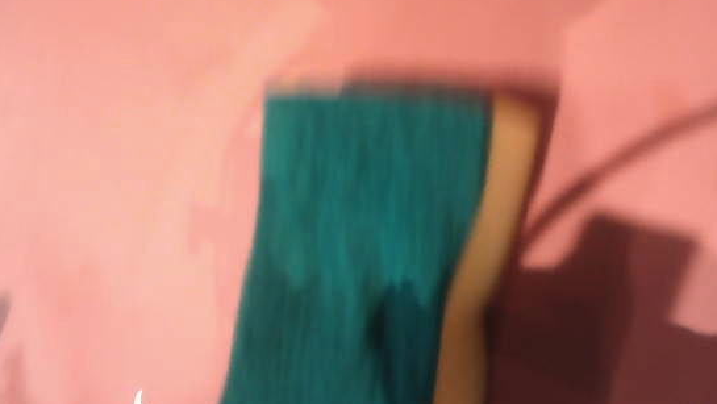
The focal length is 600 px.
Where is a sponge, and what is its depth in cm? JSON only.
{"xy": [358, 332], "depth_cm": 14.9}
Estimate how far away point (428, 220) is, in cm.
14.0
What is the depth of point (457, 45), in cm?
16.6
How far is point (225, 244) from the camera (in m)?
0.23
